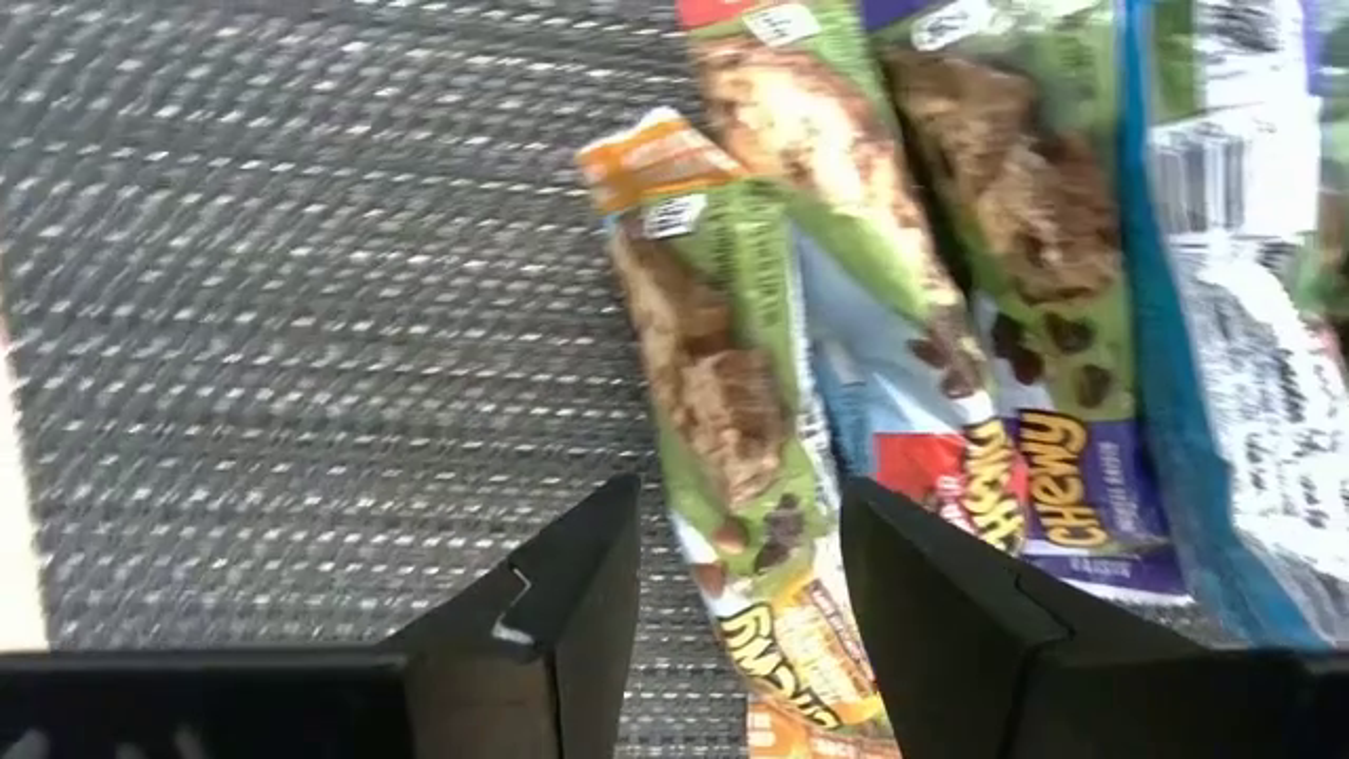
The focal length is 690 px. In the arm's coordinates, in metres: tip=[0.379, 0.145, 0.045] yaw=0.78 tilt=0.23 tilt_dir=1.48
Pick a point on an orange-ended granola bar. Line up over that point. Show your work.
Orange-ended granola bar: at (728, 424)
Going straight down, the gripper lands at: (732, 490)
Gap right in the picture ≈ -0.001 m
Gap up in the picture ≈ 0.012 m
Picture right, in the arm's axes = (cos(yaw), sin(yaw)) = (cos(0.78), sin(0.78)) = (0.711, 0.703)
Picture up, in the arm's axes = (-sin(yaw), cos(yaw)) = (-0.703, 0.711)
Move = gap right × picture right + gap up × picture up = -0.001 × (0.711, 0.703) + 0.012 × (-0.703, 0.711) = (-0.009, 0.008) m
Goal = tip + move = (0.379, 0.145) + (-0.009, 0.008) = (0.370, 0.153) m
Distance to move = √((-0.009)² + 0.008²) = 0.012 m
Already lined up (within 0.02 m)? 0.012 < 0.02, so yes
